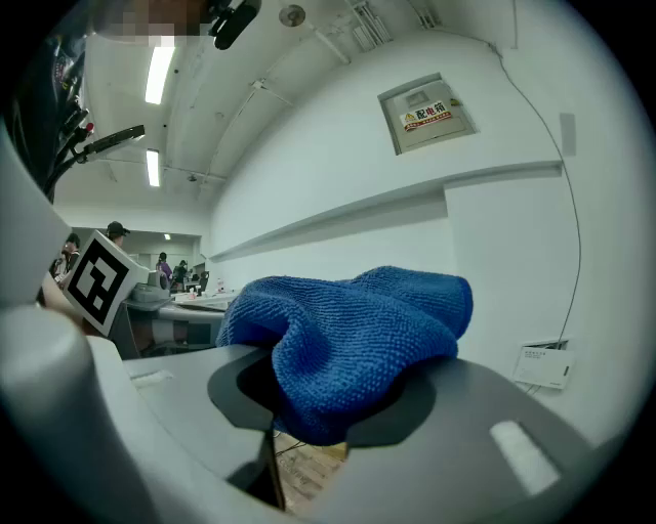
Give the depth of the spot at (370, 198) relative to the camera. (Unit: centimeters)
roughly 85.4 centimeters
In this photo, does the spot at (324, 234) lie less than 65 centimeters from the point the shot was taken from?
no
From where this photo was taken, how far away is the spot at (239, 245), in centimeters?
roughly 210.5 centimeters
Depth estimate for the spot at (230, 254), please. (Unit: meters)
roughly 2.789 meters
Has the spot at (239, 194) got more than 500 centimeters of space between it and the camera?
no
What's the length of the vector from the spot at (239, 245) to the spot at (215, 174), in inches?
roughly 80.9 inches
